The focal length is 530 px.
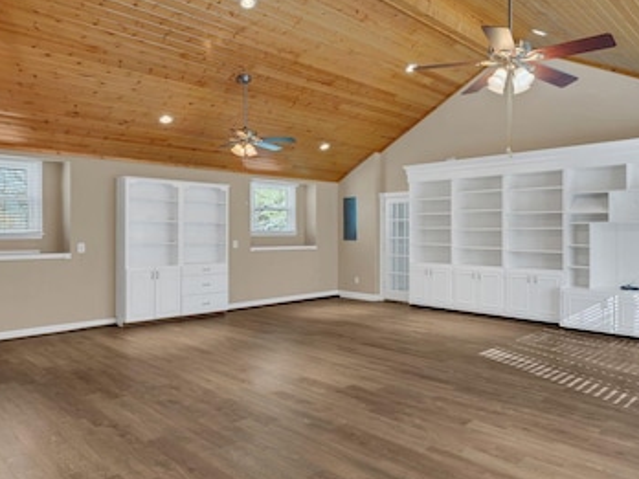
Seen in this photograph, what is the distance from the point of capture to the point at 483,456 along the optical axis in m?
3.12

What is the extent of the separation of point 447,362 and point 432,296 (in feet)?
11.1

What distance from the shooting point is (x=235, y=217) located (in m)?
9.31

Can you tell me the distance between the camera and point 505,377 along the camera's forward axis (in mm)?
4742

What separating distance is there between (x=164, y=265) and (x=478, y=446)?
236 inches

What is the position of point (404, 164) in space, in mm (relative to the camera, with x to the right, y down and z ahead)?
(1599, -1380, 9482)

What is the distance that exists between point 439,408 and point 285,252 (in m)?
6.28

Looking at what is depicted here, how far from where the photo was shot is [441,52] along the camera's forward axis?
6703mm

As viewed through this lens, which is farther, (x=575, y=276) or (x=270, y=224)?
(x=270, y=224)

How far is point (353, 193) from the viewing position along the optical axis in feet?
34.3

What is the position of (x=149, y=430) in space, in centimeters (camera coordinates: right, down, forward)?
(-114, 131, 386)

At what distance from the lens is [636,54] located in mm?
4720

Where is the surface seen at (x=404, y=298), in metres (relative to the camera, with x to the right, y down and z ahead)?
(1.62, 1.08, 9.60)

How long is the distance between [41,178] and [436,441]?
21.2 ft

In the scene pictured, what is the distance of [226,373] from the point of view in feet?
17.3

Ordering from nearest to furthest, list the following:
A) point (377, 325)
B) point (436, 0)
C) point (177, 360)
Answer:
point (436, 0) → point (177, 360) → point (377, 325)

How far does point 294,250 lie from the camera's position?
10.1m

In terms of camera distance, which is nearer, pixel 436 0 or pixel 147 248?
pixel 436 0

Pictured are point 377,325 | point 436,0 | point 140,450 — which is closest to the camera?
point 140,450

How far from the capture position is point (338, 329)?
7330 millimetres

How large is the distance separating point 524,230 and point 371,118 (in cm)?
302

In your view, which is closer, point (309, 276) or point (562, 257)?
point (562, 257)

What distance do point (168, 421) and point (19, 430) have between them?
961 millimetres
